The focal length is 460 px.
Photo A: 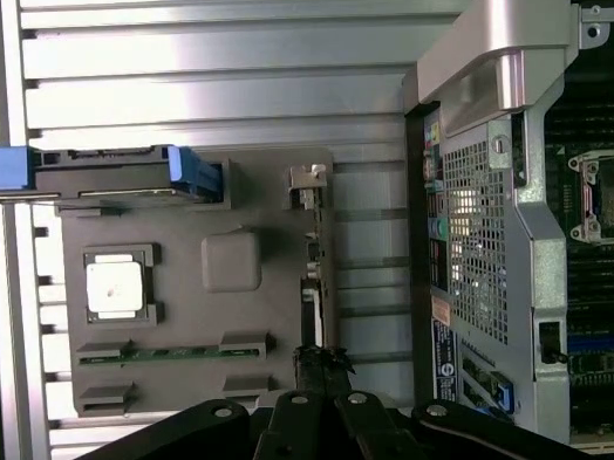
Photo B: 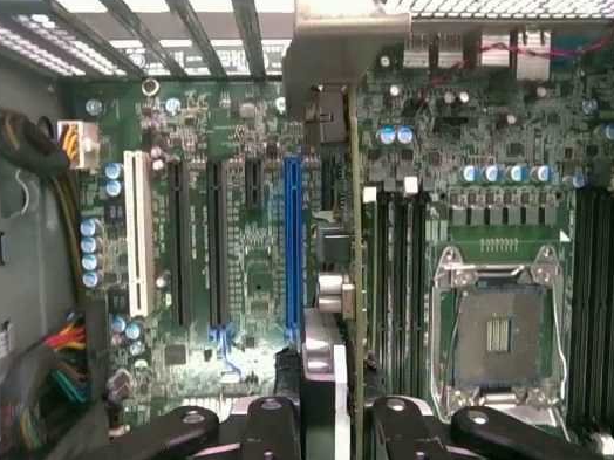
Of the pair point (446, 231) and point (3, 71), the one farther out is point (446, 231).
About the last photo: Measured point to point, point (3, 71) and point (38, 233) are 7 centimetres apart.
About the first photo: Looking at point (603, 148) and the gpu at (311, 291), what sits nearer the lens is the gpu at (311, 291).
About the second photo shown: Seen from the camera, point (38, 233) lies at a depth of 22 centimetres.
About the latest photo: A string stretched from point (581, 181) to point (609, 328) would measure 9 centimetres.
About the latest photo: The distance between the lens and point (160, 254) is 25 centimetres.
